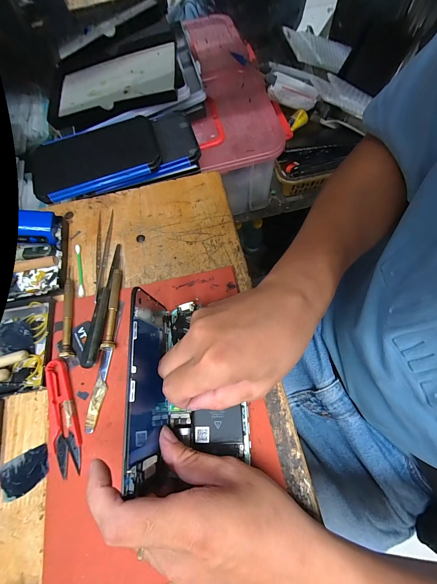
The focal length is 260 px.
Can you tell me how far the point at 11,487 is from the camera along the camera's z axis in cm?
23.5

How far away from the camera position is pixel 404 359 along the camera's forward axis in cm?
26.9

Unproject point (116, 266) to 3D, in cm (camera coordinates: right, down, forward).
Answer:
(-12.2, -3.0, 31.6)

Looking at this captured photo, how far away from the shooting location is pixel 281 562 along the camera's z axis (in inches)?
6.27

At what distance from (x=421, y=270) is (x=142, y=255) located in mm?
285

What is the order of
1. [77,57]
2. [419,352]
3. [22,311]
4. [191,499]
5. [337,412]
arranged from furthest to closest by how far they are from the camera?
[77,57], [337,412], [22,311], [419,352], [191,499]

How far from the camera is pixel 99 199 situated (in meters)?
0.35

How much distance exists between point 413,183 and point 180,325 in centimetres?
26.6

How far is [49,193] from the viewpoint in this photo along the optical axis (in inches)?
13.53

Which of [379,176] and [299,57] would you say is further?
[299,57]

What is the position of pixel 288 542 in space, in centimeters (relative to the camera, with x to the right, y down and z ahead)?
(4.4, 15.6, 16.5)

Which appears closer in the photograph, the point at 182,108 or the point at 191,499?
the point at 191,499

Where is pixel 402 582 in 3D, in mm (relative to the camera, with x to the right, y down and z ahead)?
(117, 185, 169)

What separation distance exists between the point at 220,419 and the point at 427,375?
20.3cm

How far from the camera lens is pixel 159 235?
0.33 metres

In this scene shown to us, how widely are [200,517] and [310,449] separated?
0.29m

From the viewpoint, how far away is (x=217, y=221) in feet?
1.08

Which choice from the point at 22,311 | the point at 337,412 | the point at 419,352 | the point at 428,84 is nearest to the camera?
the point at 428,84

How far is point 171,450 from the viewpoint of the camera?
0.20 metres

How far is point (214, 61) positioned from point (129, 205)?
1.091 feet

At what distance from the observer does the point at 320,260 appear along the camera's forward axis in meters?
0.23

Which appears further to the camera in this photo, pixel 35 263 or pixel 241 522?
pixel 35 263

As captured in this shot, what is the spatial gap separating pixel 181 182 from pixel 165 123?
0.11 meters
